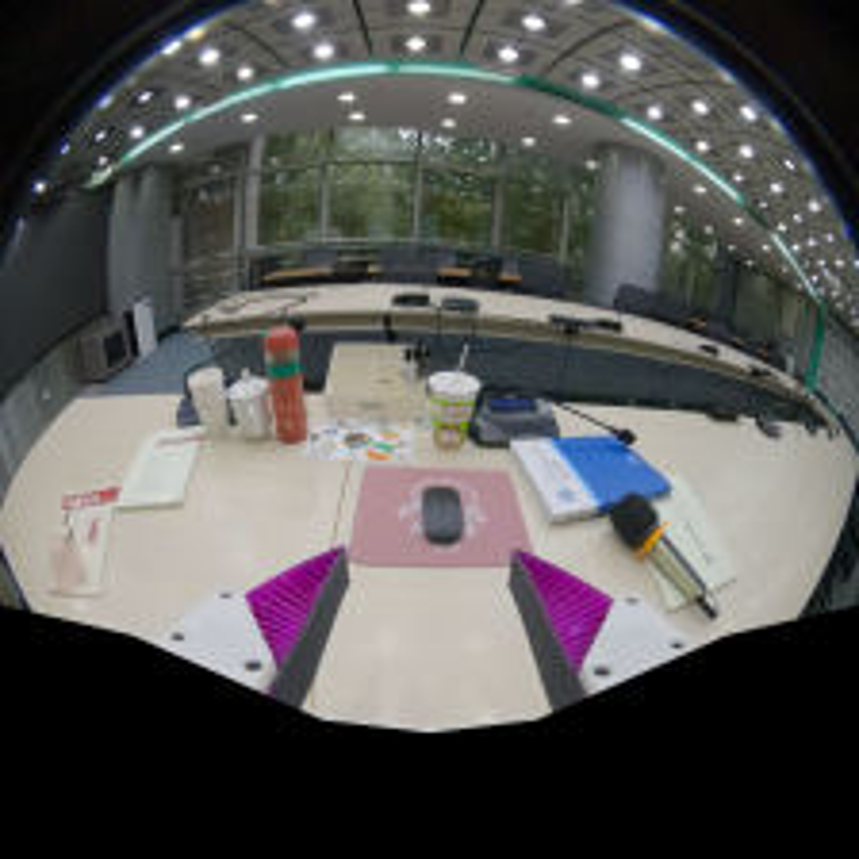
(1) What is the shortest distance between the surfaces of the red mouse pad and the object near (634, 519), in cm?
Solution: 13.0 centimetres
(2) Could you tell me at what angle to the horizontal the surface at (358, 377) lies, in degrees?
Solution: 48 deg
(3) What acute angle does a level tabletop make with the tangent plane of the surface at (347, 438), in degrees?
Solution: 1 deg
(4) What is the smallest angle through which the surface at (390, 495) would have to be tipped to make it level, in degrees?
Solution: 1 deg
